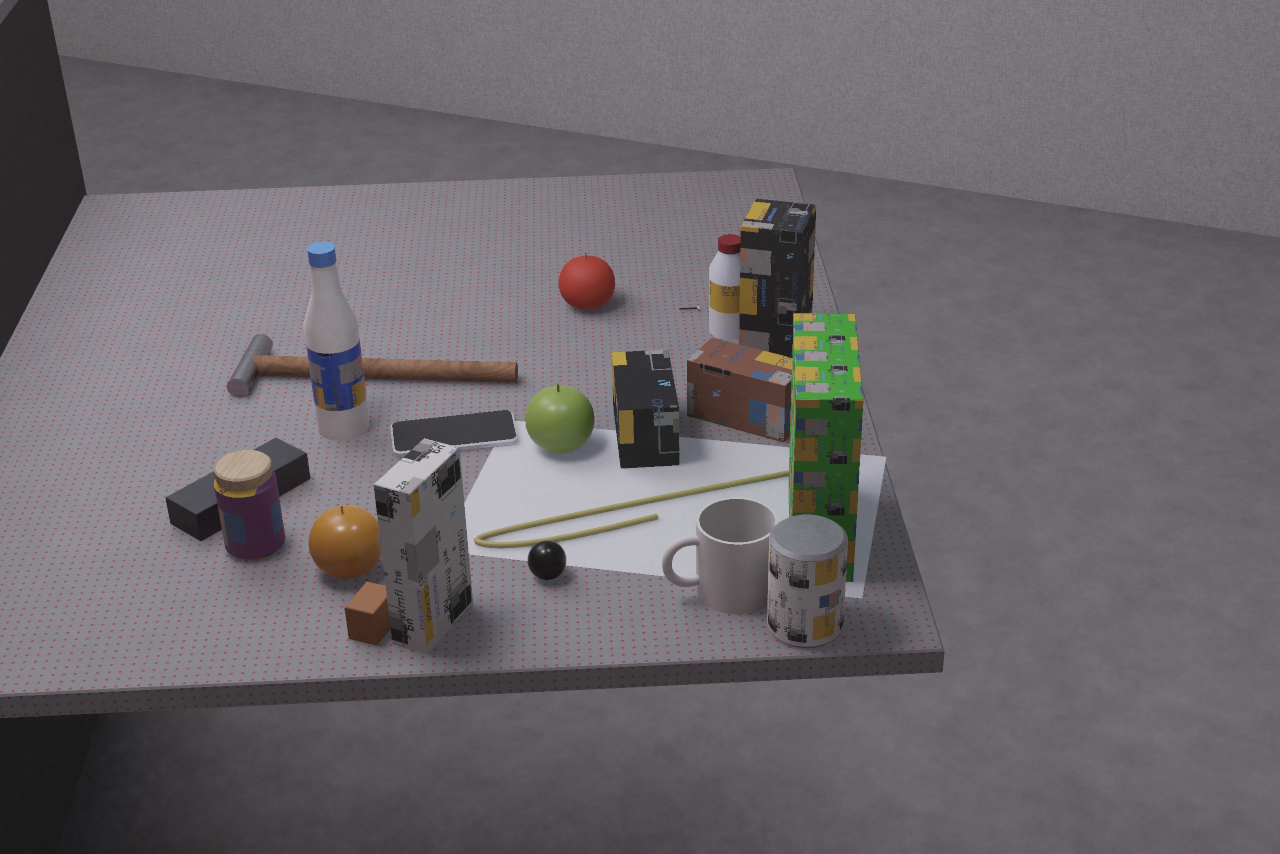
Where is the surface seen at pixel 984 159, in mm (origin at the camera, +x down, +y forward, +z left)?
(-609, 4002, -785)

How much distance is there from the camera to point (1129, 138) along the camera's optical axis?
3844mm

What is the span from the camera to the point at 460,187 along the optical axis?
2.608 meters

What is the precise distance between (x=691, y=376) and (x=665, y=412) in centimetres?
10.9

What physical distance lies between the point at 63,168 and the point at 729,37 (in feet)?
6.477

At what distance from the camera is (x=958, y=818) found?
2357 millimetres

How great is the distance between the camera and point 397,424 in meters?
2.029

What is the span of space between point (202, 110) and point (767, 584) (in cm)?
325.9

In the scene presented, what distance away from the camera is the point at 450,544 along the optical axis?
66.16 inches

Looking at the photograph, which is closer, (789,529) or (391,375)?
(789,529)

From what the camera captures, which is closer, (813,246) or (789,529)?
(789,529)

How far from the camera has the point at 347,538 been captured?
175.2 centimetres

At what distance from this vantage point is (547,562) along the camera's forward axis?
176.1 cm

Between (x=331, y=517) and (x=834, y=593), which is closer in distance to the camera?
(x=834, y=593)

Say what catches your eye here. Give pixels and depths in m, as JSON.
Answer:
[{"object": "can", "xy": [806, 580], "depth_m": 1.638}, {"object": "bottle", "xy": [334, 351], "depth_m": 1.956}]

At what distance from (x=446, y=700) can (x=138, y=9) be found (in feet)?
9.397

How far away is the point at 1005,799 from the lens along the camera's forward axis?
2.386 m

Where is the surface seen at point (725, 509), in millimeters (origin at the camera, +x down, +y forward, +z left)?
(83, 1757, -86)
